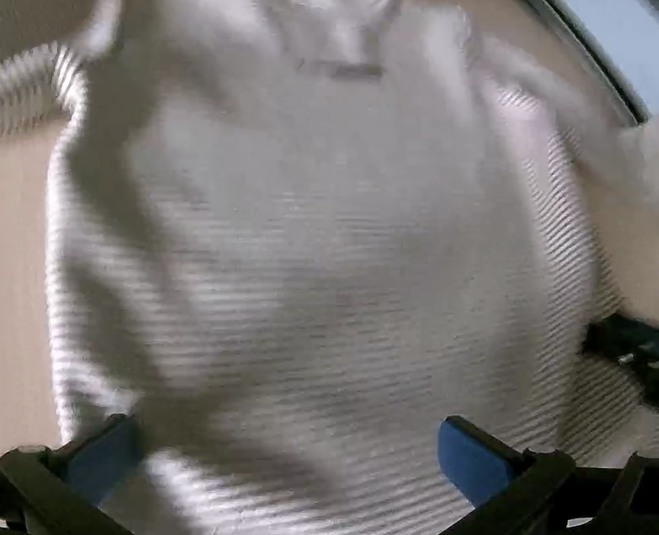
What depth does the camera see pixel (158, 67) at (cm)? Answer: 21.0 centimetres.
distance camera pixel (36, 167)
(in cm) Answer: 17.1 centimetres.
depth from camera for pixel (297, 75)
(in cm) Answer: 25.0 centimetres.
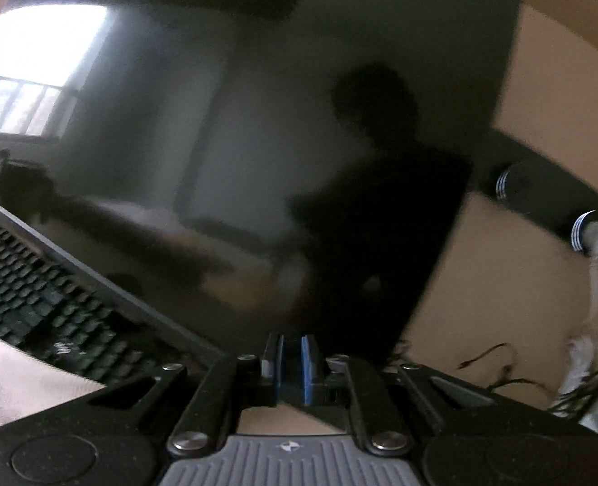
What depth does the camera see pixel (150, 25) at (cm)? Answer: 20.7 centimetres.
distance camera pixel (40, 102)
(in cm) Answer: 24.9 centimetres.
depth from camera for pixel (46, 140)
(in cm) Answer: 25.3 centimetres.
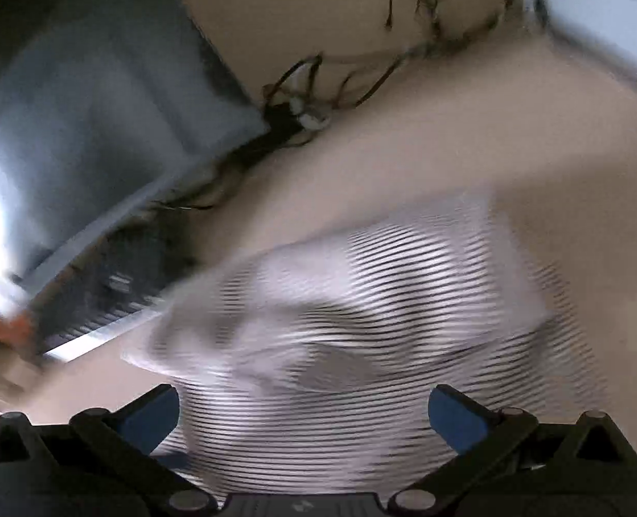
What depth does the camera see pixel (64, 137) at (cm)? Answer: 36.2 centimetres.
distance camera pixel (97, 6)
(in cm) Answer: 26.5 centimetres.
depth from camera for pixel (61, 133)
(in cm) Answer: 35.9 centimetres.
